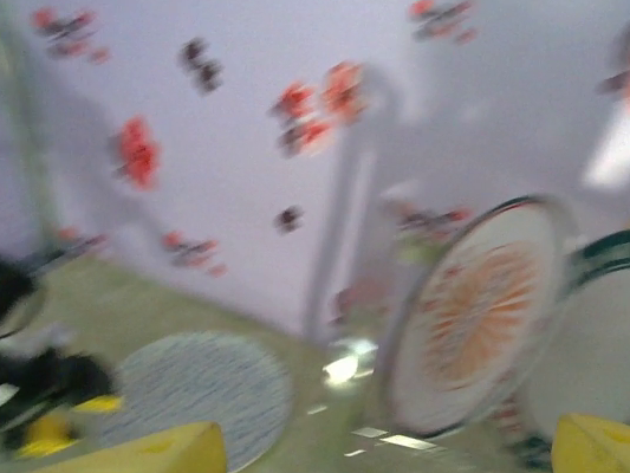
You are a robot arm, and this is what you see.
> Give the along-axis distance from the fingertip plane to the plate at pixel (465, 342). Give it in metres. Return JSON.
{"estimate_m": 0.190}
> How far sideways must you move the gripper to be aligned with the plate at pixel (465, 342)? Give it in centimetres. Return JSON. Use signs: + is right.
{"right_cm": 5.5}
